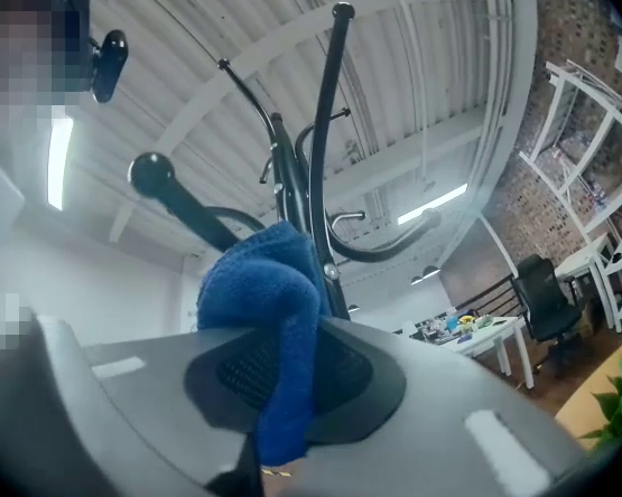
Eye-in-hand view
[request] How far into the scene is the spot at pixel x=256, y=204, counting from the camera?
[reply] 220.4 cm
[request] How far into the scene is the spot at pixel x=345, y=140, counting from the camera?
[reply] 164.2 cm
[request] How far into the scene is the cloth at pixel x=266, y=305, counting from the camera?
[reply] 8.2 cm
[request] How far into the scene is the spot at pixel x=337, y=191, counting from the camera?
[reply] 194.6 cm
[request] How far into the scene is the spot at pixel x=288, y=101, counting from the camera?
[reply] 116.8 cm
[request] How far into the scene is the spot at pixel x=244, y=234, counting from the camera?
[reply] 252.2 cm
